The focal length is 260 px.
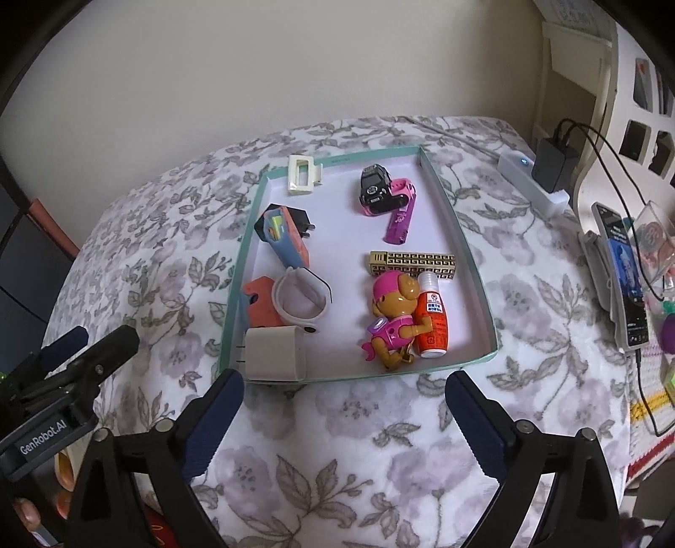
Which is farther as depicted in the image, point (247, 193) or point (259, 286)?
point (247, 193)

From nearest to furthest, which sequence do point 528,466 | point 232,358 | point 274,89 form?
1. point 528,466
2. point 232,358
3. point 274,89

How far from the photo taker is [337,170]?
1.123 feet

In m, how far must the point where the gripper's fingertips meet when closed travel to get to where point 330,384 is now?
0.089

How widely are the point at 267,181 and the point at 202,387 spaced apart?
291mm

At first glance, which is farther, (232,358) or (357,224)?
(357,224)

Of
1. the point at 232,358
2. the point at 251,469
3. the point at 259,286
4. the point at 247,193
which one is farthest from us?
the point at 247,193

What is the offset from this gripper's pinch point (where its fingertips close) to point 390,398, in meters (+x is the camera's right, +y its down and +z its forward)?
(0.038, 0.045, 0.065)

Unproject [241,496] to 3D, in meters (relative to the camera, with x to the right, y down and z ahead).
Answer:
(-0.089, 0.177, 0.167)

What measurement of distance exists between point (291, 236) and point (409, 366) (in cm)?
15.2

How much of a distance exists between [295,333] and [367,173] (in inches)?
7.39

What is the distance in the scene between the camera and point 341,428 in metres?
0.190

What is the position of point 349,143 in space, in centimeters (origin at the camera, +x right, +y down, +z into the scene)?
(1.3, -26.7, 39.4)

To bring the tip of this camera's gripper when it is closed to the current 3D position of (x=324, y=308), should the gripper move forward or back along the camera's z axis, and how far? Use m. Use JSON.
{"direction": "forward", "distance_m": 0.083}

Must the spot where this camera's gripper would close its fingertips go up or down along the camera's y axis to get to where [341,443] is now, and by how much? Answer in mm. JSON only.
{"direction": "down", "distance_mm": 80}

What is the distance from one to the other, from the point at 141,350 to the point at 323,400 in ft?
0.867

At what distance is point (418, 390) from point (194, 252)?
0.342 metres

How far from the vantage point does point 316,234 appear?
0.294m

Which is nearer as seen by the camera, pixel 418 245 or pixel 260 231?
pixel 418 245

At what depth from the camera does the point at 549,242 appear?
0.756ft

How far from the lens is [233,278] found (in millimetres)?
249

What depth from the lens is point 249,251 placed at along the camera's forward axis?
0.926ft

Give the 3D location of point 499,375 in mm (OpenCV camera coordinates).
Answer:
(132, 65, 182)

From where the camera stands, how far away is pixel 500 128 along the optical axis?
0.364 metres

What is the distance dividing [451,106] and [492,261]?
1.338 feet

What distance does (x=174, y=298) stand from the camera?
29.8cm

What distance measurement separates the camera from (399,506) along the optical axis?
0.483 ft
